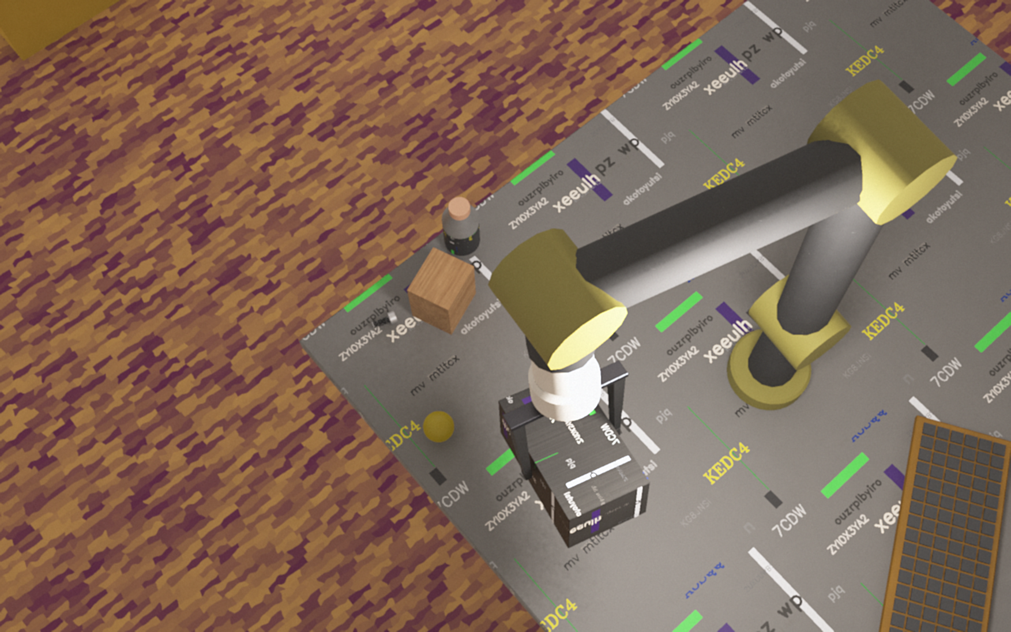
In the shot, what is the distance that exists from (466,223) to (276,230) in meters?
1.274

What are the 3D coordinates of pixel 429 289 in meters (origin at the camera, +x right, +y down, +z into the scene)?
(-0.105, -0.036, 1.502)

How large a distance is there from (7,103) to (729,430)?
2211mm

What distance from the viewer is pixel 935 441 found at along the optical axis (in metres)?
1.491

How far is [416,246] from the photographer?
268.0cm

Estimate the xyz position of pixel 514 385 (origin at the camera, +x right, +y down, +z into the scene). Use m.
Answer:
(0.013, 0.098, 1.542)

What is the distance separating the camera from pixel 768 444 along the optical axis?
4.941 feet

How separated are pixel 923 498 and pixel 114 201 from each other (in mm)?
2069

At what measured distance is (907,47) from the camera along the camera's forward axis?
5.796 feet

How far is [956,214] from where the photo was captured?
5.400ft

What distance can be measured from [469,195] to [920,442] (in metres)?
1.485

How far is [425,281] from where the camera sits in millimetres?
1506

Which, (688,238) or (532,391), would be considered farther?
(532,391)

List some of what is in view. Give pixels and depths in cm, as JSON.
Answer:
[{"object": "bottle", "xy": [461, 229], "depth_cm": 153.9}, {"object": "bolt", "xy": [386, 320], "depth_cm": 156.8}]

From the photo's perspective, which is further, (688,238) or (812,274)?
(812,274)

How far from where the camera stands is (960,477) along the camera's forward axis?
146.9cm

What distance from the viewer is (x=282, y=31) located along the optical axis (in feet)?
9.634
